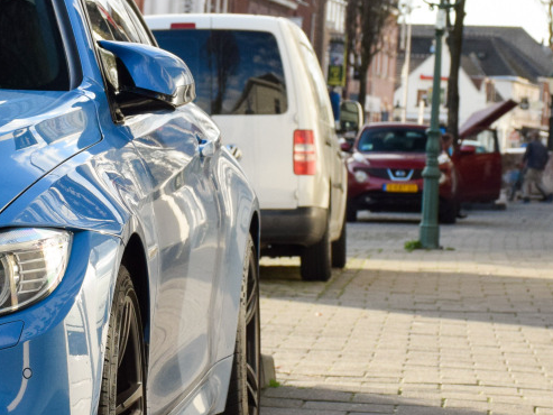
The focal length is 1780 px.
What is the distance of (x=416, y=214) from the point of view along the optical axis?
31.6 meters

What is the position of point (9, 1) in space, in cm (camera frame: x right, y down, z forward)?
(-74, -57, 489)

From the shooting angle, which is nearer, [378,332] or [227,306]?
[227,306]

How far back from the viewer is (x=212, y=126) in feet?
20.4

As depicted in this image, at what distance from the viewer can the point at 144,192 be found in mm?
4443

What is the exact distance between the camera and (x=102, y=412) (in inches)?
149

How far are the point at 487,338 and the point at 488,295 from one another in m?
3.42

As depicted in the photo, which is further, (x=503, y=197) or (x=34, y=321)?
(x=503, y=197)

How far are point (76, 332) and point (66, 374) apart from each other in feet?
0.30

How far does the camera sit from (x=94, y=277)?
3738 mm

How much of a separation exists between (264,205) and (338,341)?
12.5 feet

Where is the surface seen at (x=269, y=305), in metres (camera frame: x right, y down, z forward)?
(-0.05, 0.72, 13.13)

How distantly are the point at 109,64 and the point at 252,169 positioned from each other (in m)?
9.19

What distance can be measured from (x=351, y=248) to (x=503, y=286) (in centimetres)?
566

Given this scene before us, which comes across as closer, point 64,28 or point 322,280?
point 64,28

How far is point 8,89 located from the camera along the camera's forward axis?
458 centimetres

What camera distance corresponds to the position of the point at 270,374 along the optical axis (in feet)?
28.7

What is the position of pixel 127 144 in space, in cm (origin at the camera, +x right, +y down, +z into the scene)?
(-39, -17, 462)

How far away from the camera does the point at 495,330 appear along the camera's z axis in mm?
11758

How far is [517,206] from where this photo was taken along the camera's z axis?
128ft

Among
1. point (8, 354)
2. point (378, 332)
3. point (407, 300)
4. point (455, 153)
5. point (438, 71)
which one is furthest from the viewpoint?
point (455, 153)

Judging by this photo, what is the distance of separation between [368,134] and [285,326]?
59.7ft

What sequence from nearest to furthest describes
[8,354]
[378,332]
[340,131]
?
[8,354] < [378,332] < [340,131]
